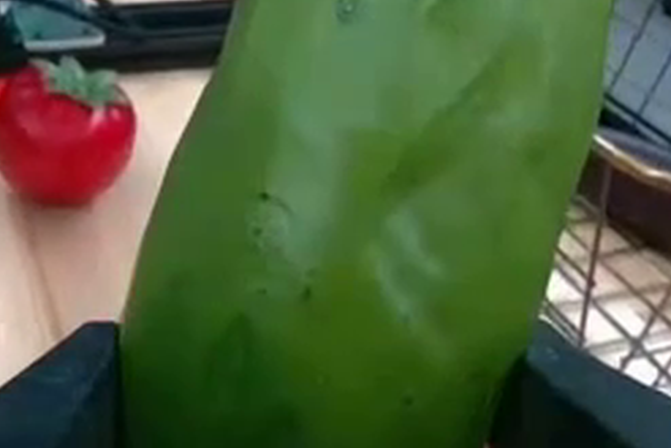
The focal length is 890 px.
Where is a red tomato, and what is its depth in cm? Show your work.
Position in the image: (61, 115)
Opposite edges: (62, 61), (62, 204)
Size in pixels = 204 - 61 = 143 px
Physical size ~ 6.8 cm
Distance from the camera = focal length * physical size / size in pixels = 890 * 6.8 / 143 = 42.3 cm
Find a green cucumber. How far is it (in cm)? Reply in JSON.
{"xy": [357, 224], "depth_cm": 8.6}
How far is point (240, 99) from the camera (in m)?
0.09
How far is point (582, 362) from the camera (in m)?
0.10
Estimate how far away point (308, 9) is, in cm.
8.5
